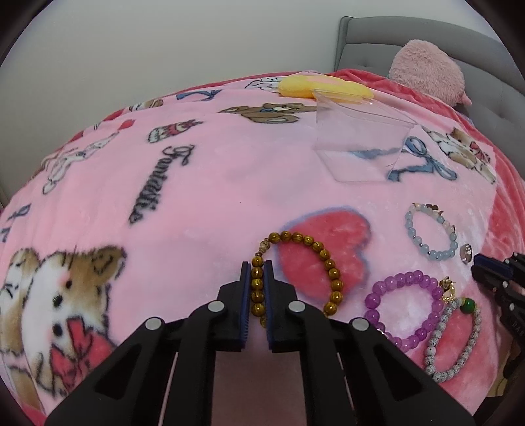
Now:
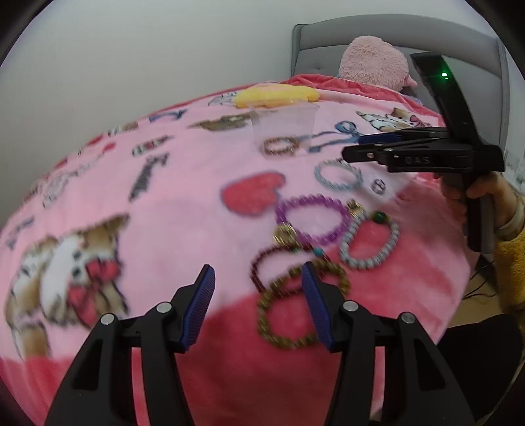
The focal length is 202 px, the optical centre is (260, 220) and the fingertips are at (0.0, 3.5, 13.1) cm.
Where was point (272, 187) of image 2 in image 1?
[355, 244]
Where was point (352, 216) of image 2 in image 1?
[445, 303]
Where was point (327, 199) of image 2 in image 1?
[425, 278]
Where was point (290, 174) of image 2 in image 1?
[375, 220]
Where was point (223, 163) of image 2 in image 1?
[274, 177]
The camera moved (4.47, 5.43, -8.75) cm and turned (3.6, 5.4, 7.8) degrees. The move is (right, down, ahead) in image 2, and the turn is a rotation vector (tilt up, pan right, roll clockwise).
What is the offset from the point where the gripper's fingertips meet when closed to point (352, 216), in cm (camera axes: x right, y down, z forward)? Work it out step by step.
Match in image 1: (445, 303)
Lens distortion: too large to triangulate
Depth ≈ 19.2 cm
Right of the camera ≈ 9.5 cm
Down from the camera ≈ -0.4 cm
Offset = (right, down, depth) - fingertips = (9.5, -0.4, 19.2) - (0.0, 3.5, 13.1) = (9.5, -3.9, 6.1) cm
Would the fingertips close on that exact spot? no
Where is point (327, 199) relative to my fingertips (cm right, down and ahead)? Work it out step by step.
Match in image 1: (425, 278)
Lens distortion: too large to triangulate
Depth ≈ 20.2 cm
Right of the camera ≈ 7.0 cm
Down from the camera ≈ -2.1 cm
Offset = (right, down, depth) - fingertips = (7.0, -2.1, 20.2) - (0.0, 3.5, 13.1) = (7.0, -5.6, 7.1) cm
Would the fingertips close on that exact spot? no
